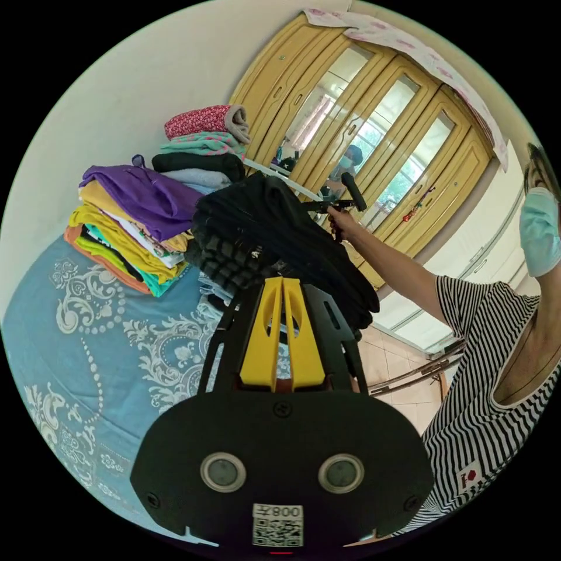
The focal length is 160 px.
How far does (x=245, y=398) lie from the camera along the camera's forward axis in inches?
1.95
